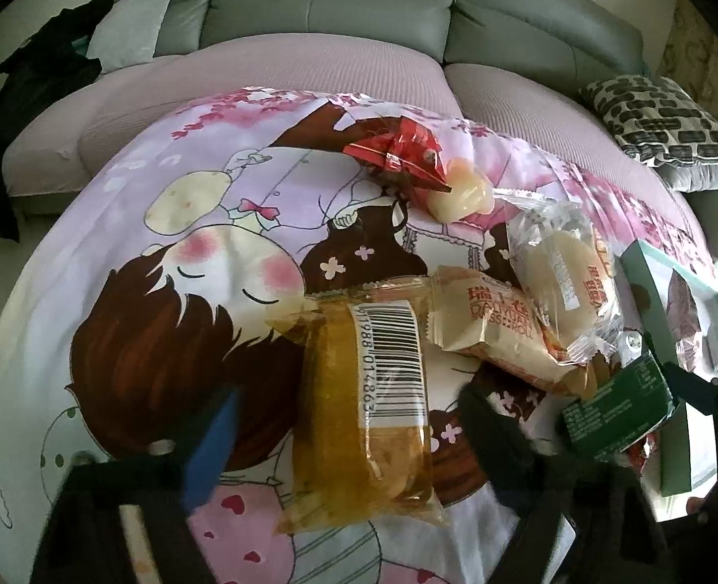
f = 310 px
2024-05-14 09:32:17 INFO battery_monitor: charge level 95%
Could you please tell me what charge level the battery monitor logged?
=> The battery monitor logged a charge level of 95%.
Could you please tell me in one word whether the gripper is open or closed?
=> Open
What is the distance between the camera and the cartoon-print sheet at (102, 240)?
=> About 15.7 cm
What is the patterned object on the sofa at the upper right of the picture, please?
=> It is a cushion with a black and light pattern.
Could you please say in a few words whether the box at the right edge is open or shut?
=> It is open.
6 cm: is the yellow cake packet at (361, 409) farther than that from the camera? (yes/no)
=> Yes
For the log: distance between the yellow cake packet at (361, 409) and point (395, 167)?
=> About 14.7 cm
How much distance lies between the cartoon-print sheet at (102, 240) and point (328, 147), point to point?
=> About 18.9 cm
